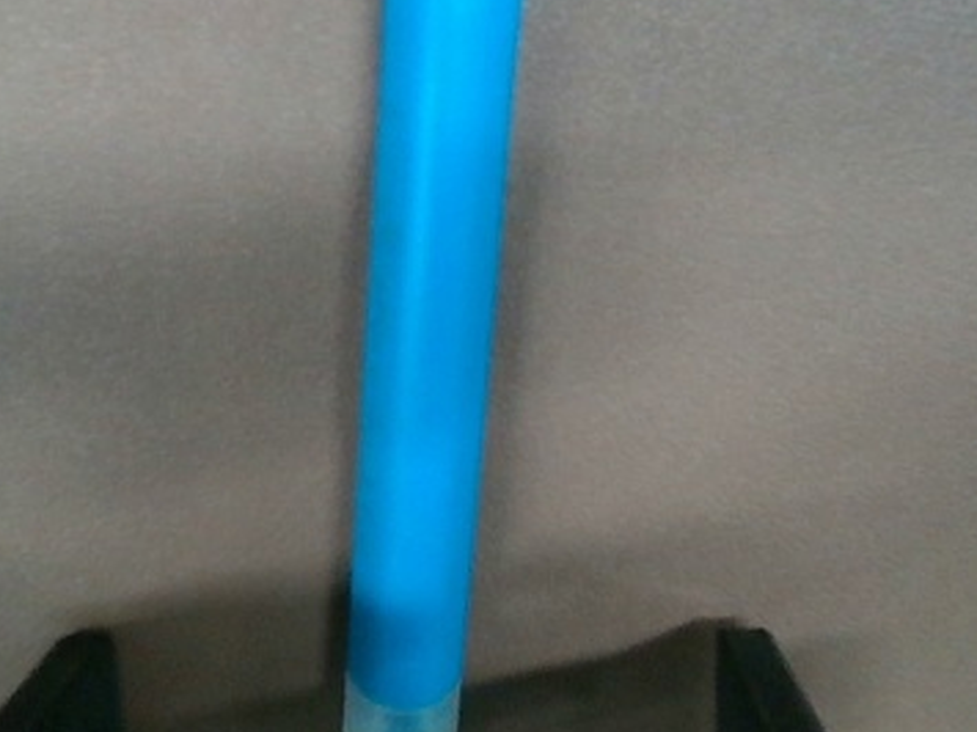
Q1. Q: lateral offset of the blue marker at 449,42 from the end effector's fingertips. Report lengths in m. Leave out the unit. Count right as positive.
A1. +0.006

